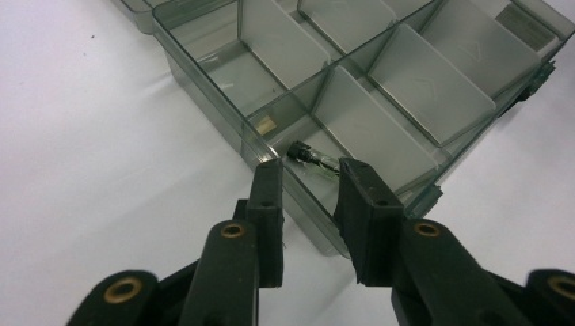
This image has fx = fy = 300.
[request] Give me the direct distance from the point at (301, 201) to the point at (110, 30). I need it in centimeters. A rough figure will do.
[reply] 15 cm
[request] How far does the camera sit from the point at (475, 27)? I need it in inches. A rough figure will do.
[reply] 6 in
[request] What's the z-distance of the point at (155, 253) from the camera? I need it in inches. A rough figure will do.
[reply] 5 in
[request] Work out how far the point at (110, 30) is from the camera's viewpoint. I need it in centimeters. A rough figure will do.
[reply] 17 cm
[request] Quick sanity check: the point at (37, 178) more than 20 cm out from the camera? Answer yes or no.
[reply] no
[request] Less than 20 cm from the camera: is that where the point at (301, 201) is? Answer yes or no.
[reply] yes
